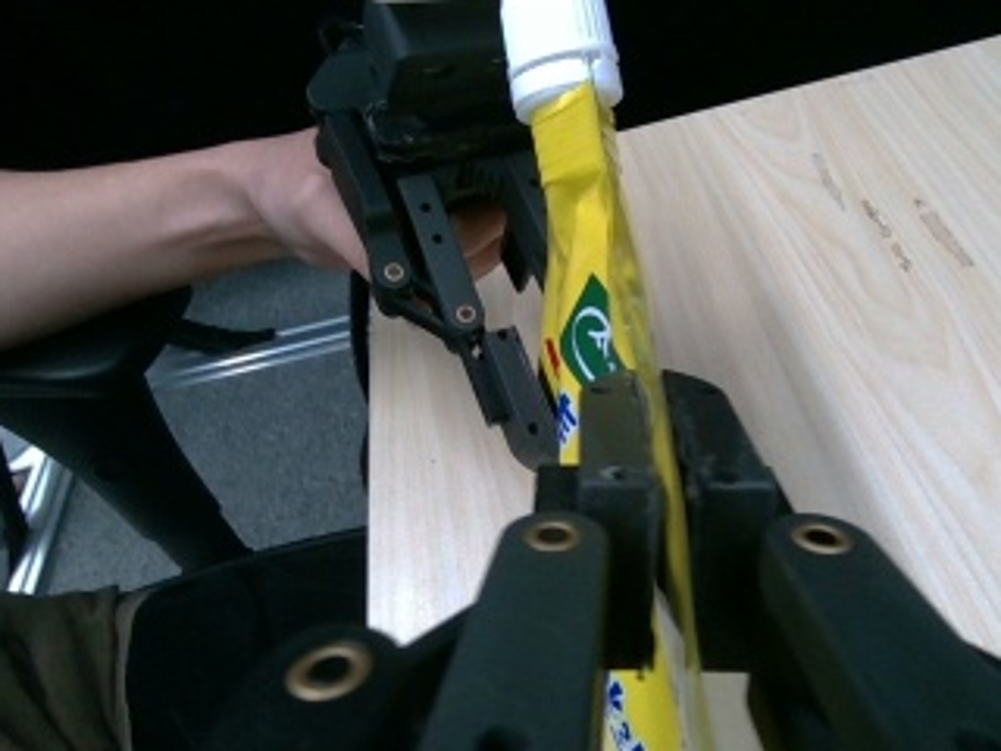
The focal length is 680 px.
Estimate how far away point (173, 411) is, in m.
1.21
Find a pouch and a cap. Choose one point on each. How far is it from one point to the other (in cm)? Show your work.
Pouch: at (589, 204), depth ≈ 11.9 cm
Cap: at (558, 48), depth ≈ 11.6 cm
Gap in the image plane ≈ 2.7 cm
Depth gap = 11.9 − 11.6 = 0.3 cm
Straight-line distance = √(gap in the image plane² + depth gap²) = √(2.7² + 0.3²) = 2.7 cm
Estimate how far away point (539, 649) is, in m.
0.05
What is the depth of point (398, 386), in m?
0.33
